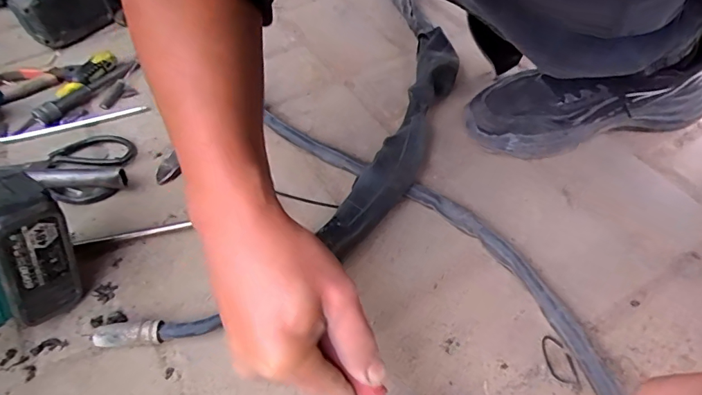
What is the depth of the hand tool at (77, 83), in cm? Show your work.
Opposite edges: (38, 121), (111, 52)
Physical span across the view ≈ 13.8 cm
Span in the image = √((111 − 38)² + (121 − 52)²) = 100 px
Focal length ≈ 450 px
Depth = focal length × physical span / span in the image = 450 × 13.8 / 100 = 62.1 cm
